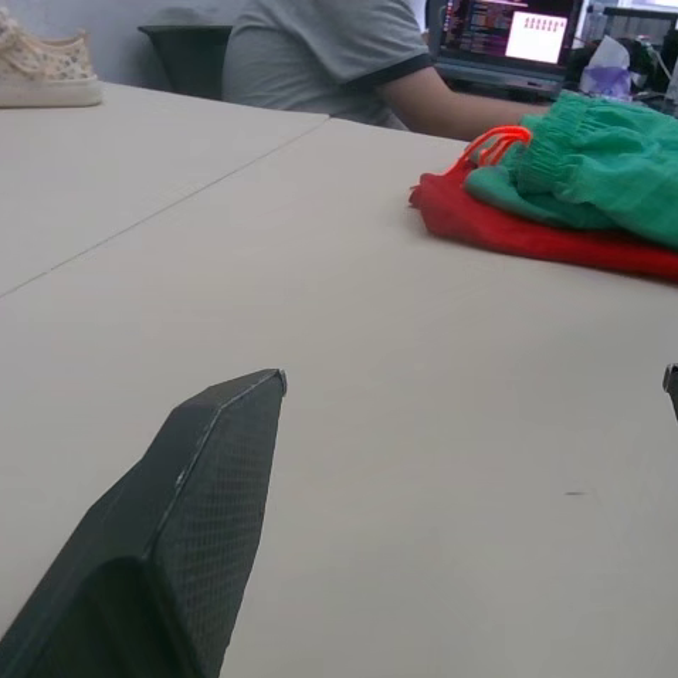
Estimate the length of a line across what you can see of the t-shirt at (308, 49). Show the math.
Actual size ≈ 33.0 cm
Edge pixels: (230, 37), (425, 67)
Size in pixels = sqrt((425 - 230)^2 + (67 - 37)^2) = 197 px
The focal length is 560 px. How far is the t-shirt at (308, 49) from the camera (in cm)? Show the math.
Depth = focal length * actual size / size in pixels = 560 * 33.0 / 197 = 93.8 cm
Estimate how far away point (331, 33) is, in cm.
87.2
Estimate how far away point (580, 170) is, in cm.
38.9
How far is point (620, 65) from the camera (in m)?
1.458
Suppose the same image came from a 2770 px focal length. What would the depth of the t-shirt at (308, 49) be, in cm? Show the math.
Depth = focal length * actual size / size in pixels = 2770 * 33.0 / 197 = 464.0 cm
